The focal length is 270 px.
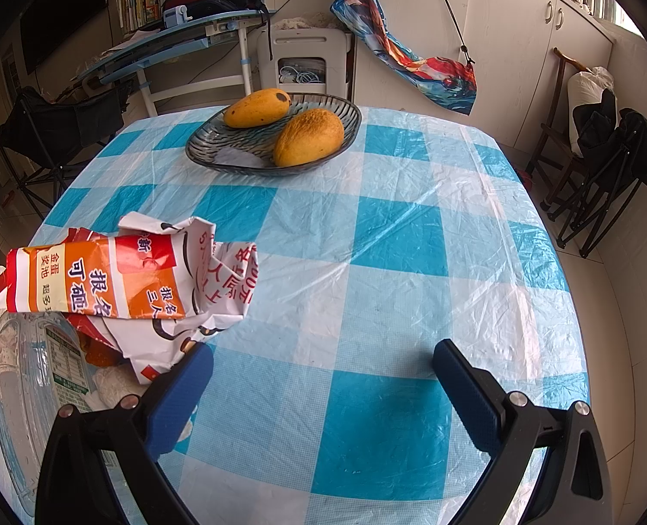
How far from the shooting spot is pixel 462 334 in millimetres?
111

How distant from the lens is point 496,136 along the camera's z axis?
940 millimetres

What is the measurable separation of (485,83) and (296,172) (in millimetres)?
1125

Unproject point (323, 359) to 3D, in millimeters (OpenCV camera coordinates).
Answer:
(0, 41, 108)

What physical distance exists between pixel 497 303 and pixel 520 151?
1.339 metres

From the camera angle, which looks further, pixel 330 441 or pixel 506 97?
pixel 506 97

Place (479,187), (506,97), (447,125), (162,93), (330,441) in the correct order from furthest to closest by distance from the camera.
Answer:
(162,93) → (506,97) → (447,125) → (479,187) → (330,441)

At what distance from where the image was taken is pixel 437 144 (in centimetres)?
21.3

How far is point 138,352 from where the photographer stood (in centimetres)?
8.2

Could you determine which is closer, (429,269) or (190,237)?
(190,237)

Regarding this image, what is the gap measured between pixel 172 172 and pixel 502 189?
10.92 inches

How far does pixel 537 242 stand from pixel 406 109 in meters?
1.038

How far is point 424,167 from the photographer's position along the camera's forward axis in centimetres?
19.0

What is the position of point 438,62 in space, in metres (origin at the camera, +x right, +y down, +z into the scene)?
(0.425, -0.749, 0.705)

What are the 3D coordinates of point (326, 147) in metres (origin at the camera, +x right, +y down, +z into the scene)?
(0.002, -0.080, 0.172)

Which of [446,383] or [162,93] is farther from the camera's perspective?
[162,93]

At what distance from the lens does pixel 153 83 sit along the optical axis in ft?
3.277

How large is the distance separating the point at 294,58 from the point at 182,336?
3.640 feet

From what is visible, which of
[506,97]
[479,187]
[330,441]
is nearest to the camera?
[330,441]

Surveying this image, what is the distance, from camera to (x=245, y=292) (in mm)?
107

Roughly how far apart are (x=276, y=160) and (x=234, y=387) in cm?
14.5

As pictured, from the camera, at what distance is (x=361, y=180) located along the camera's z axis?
0.179 meters

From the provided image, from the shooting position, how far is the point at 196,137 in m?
0.198
